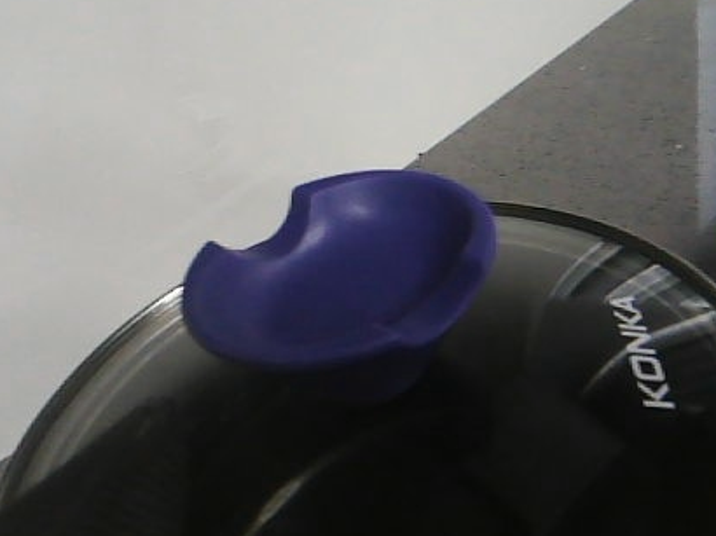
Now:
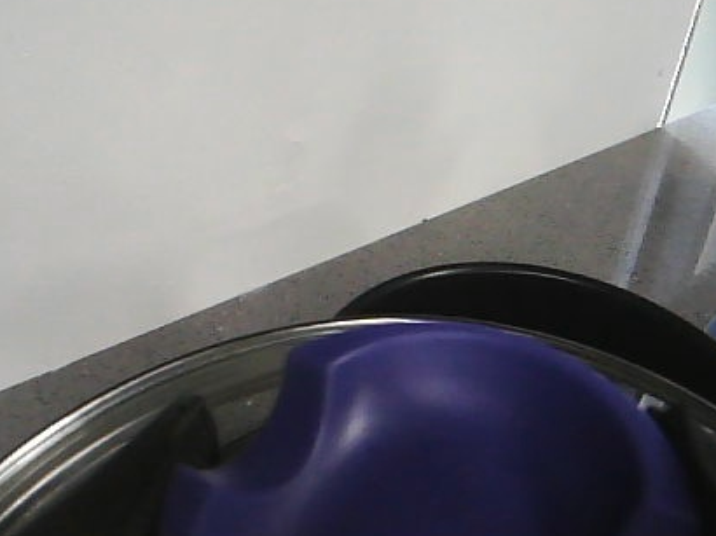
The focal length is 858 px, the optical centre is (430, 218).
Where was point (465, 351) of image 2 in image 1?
moved
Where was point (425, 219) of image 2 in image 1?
[420, 153]
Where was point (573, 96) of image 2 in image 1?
out of view
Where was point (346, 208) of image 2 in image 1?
[309, 172]
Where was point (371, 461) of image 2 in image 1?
moved
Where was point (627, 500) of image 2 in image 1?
on the gripper
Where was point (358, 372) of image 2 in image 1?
moved
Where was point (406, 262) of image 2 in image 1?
hidden
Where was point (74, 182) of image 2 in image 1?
out of view
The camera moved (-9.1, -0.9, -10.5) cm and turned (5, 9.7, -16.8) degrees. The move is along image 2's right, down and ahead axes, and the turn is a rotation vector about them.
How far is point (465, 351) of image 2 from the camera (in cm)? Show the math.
Match in image 1: it moved, so can't triangulate
Depth by eye ≈ 10.0 cm
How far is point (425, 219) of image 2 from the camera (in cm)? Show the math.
Match in image 1: (420, 153)
Lens distortion: small
Corrected for the turn = (420, 153) rotated by (-5, -9.7, 16.8) degrees = (284, 205)
Shift in x = 284 − 425 = -141 px
Pixels from centre = 284 − 430 = -146 px
Depth = (focal length × move right − pixels from centre × move ahead) ÷ shift = (858 × (-9.1) − (-146) × (-10.5)) ÷ (-141) = (-7807.8 − 1533) ÷ (-141) = -9340.8 ÷ (-141) = 66.2 cm
